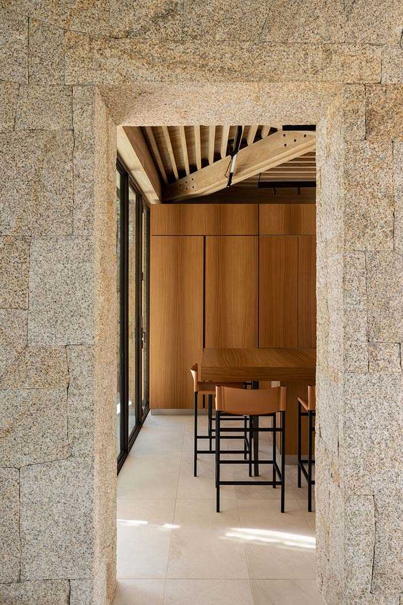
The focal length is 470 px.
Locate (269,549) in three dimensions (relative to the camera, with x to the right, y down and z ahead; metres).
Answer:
(0.38, 1.38, 2.56)

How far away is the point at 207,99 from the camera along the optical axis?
79.2 inches

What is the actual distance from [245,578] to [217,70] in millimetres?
2305

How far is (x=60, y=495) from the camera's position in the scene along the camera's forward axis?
1.81m

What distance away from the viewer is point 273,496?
332 cm

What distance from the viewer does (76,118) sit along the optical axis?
72.5 inches

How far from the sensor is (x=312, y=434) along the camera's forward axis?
12.4ft

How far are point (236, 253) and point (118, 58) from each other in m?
4.17

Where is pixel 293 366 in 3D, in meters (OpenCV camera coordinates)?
(0.70, 0.49, 3.56)

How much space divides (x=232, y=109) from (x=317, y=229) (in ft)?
2.22

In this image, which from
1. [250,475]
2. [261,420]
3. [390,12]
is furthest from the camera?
[261,420]

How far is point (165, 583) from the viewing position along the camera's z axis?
2.24 m

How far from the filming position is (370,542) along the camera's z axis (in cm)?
177

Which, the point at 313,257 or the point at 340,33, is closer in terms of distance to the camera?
the point at 340,33

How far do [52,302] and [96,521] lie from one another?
0.88m

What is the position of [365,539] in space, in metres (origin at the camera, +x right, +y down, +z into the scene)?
(0.63, 0.92, 1.77)

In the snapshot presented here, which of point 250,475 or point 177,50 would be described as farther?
point 250,475

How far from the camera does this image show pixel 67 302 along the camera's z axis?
6.00 ft

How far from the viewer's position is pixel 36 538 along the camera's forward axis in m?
1.80

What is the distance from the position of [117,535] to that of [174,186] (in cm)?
469

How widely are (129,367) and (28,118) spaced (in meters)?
3.15

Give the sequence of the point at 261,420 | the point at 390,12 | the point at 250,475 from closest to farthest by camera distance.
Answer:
the point at 390,12 → the point at 250,475 → the point at 261,420
